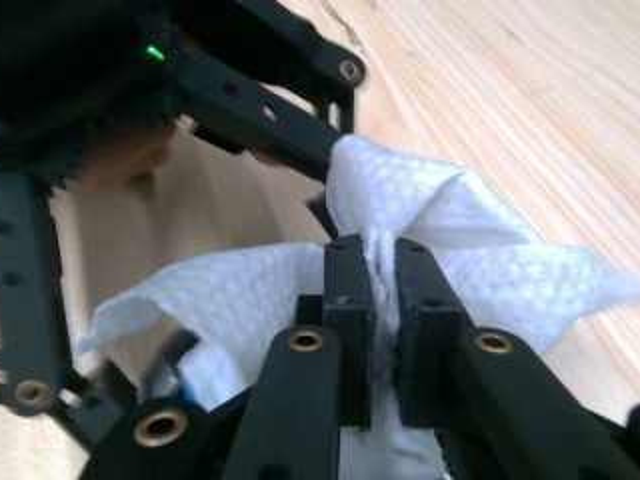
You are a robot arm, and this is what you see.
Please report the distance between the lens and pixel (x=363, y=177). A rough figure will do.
That's 9 cm.
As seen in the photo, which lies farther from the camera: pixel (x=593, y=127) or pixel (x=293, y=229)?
Pixel (x=593, y=127).
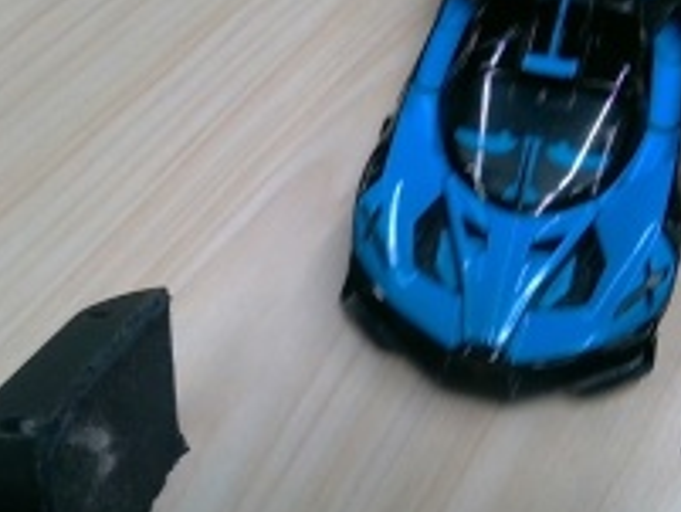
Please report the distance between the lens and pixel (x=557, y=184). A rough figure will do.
That's 15 cm.
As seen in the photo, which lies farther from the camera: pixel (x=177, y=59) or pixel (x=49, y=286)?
Pixel (x=177, y=59).
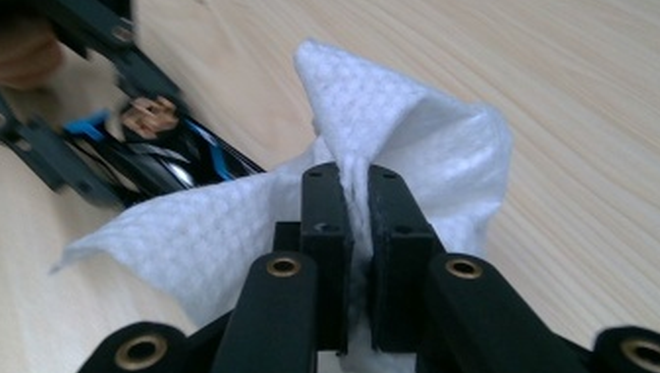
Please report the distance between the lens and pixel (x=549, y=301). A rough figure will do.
That's 18 cm.
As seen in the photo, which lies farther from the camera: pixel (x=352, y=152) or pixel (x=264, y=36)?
Pixel (x=264, y=36).
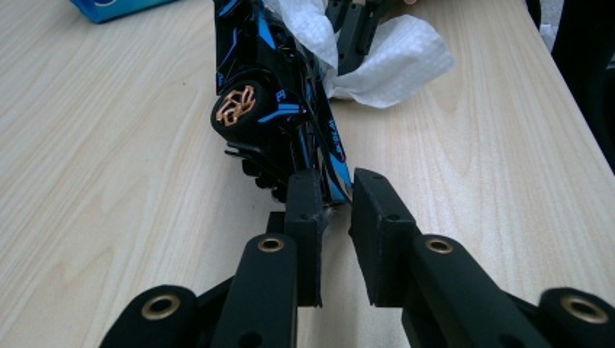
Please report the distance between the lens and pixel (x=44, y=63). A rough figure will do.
That's 25 cm.
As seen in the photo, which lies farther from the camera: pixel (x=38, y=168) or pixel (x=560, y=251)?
Pixel (x=38, y=168).
